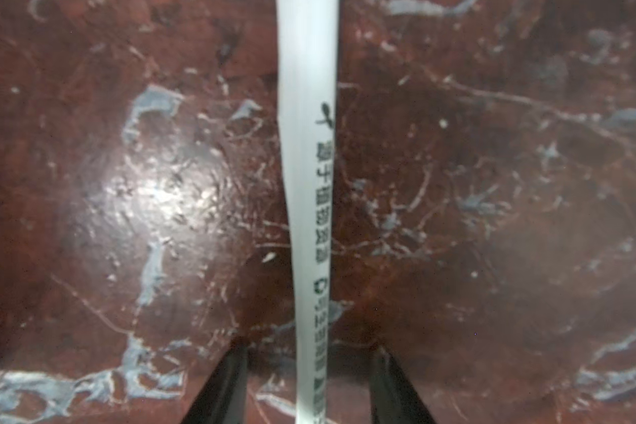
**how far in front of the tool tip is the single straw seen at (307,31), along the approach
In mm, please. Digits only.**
9

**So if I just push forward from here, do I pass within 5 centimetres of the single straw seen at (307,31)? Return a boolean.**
false

